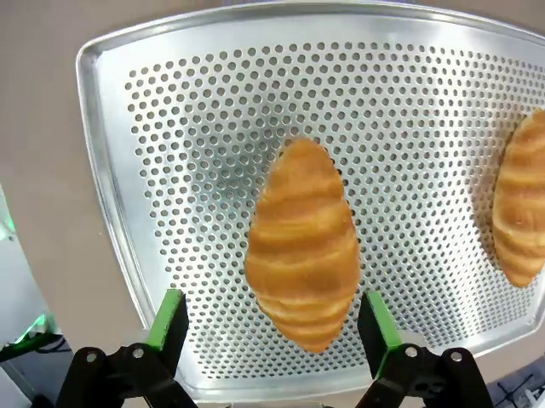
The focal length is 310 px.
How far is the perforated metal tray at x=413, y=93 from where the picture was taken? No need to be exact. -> Close to 17 cm.
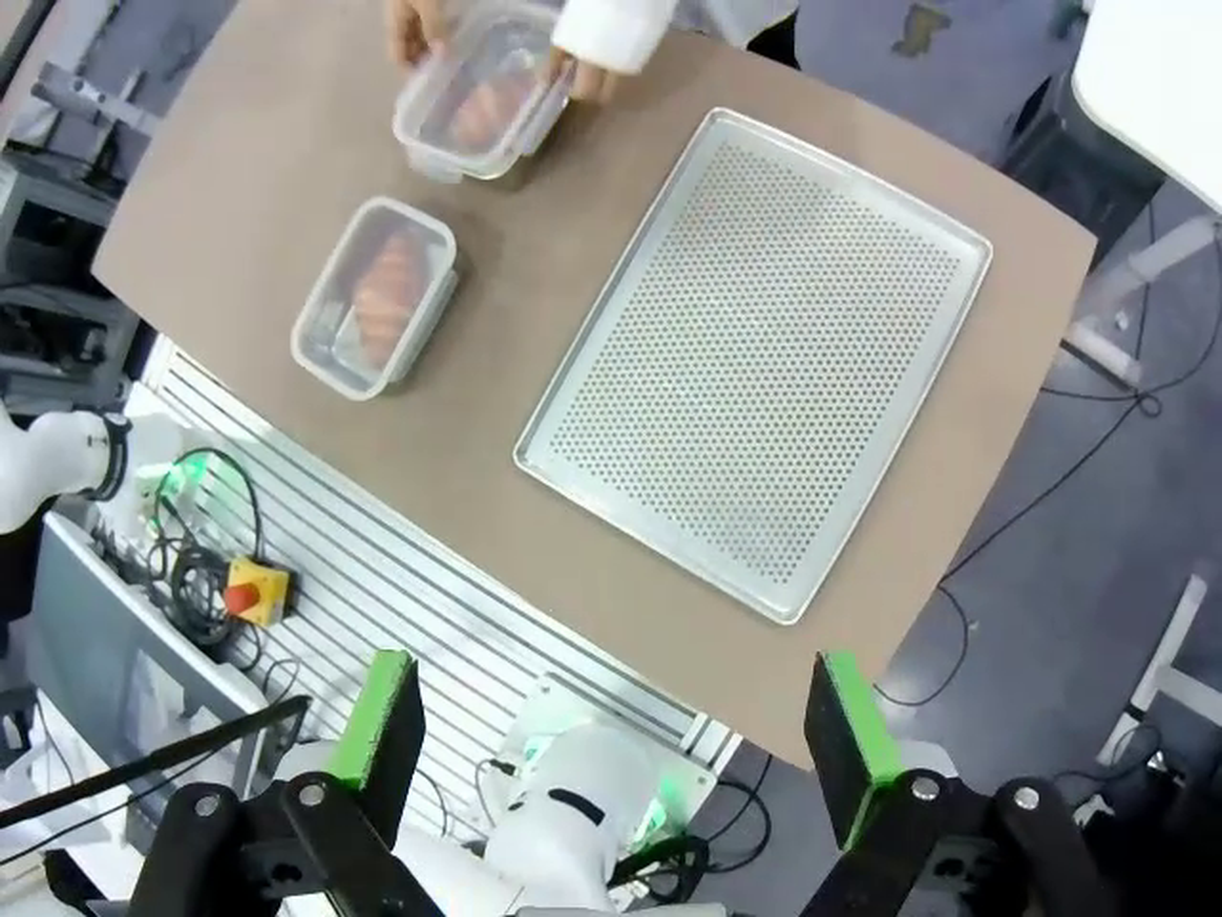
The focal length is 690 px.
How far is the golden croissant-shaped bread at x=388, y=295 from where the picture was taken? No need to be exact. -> Close to 68 cm.
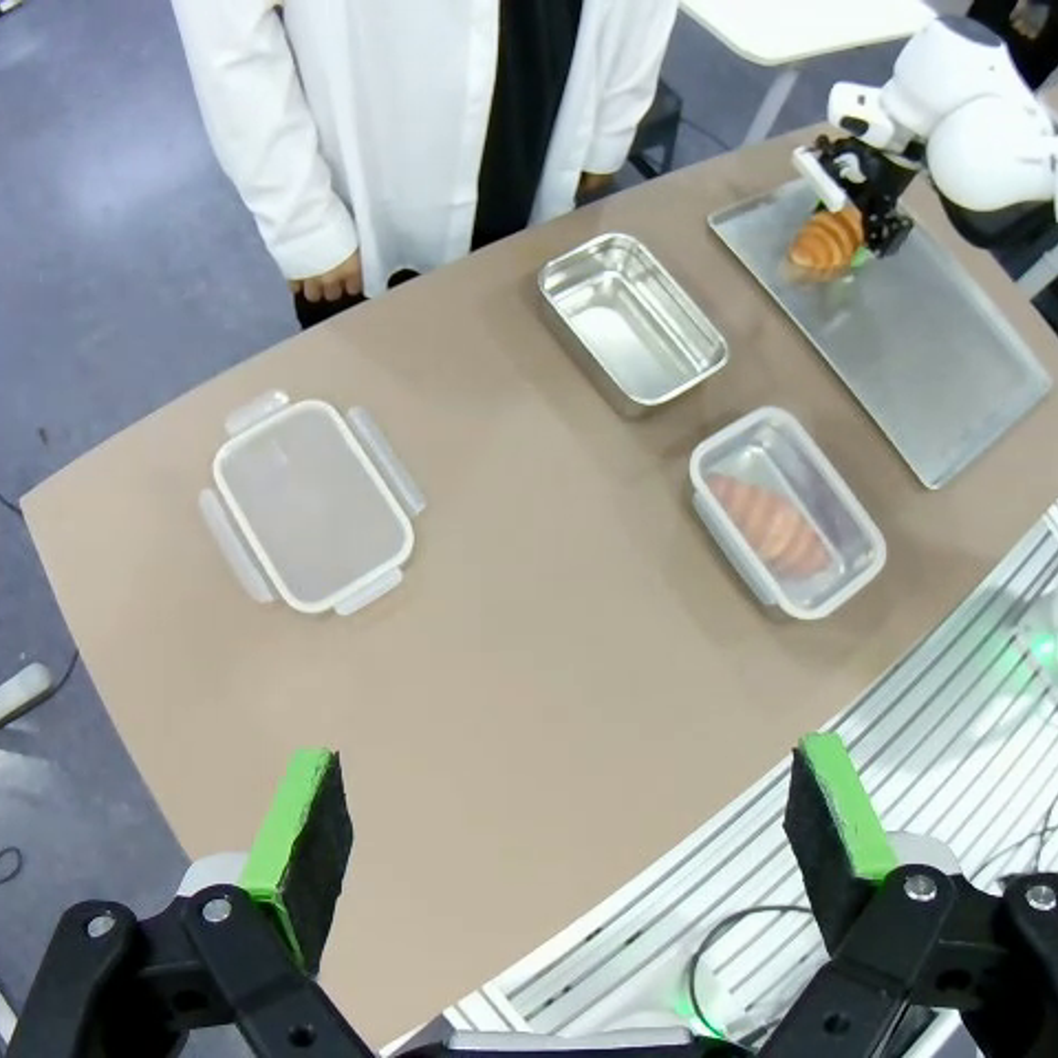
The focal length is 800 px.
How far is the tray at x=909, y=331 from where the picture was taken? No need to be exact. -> Close to 89 cm.
